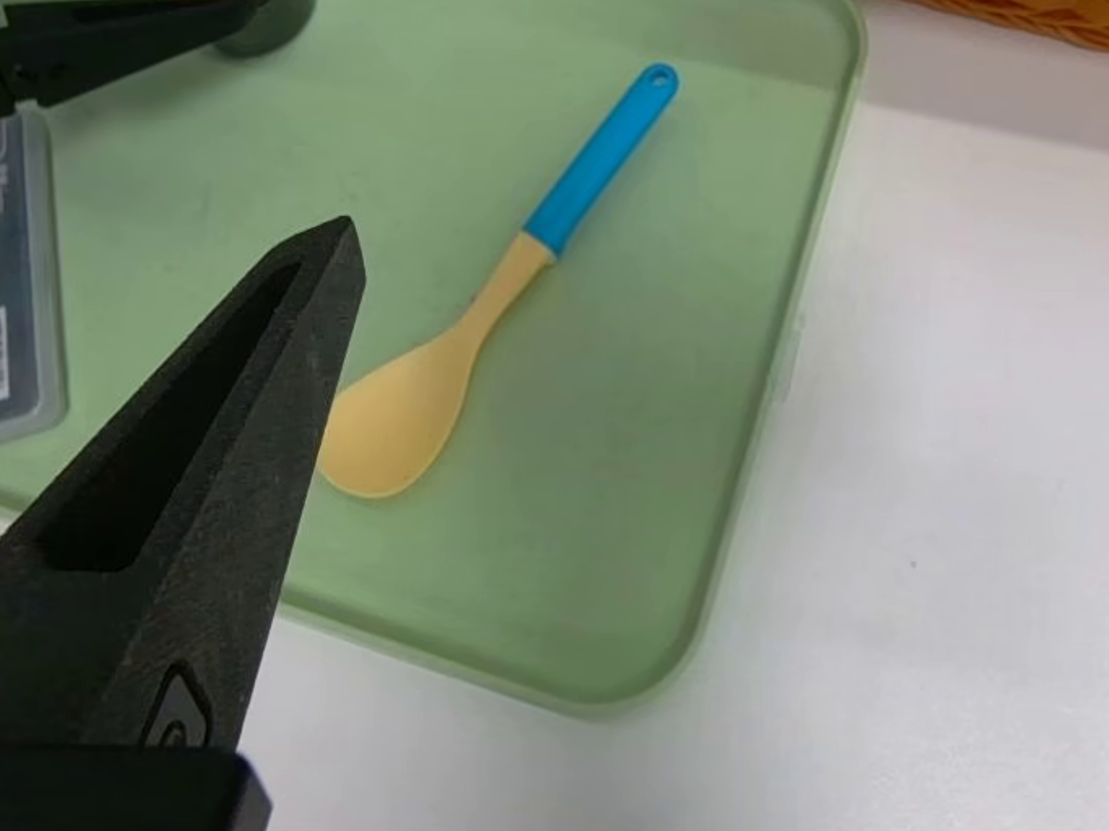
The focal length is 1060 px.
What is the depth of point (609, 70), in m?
0.39
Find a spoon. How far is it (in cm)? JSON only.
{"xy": [396, 408], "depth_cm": 34.9}
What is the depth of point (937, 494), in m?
0.33
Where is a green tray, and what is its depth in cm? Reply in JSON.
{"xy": [520, 575], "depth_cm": 33.3}
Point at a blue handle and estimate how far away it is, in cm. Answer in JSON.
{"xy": [614, 140], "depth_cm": 36.3}
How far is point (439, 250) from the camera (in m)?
0.37
